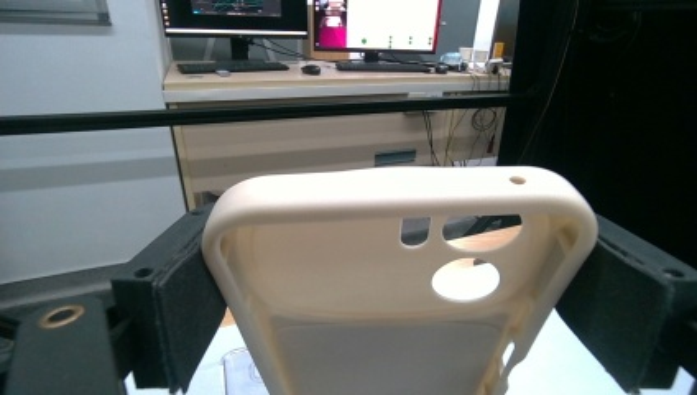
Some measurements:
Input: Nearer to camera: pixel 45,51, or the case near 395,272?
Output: The case near 395,272, it seems.
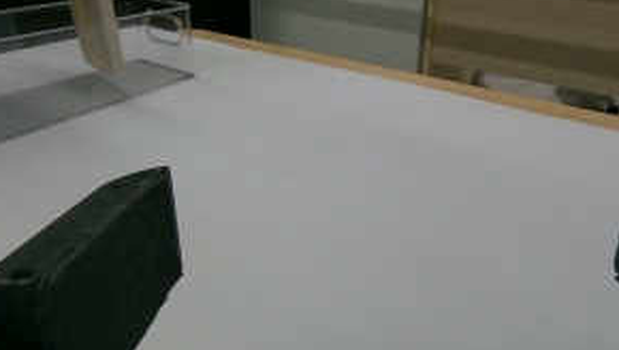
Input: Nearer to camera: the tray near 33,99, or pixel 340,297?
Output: Pixel 340,297, it seems.
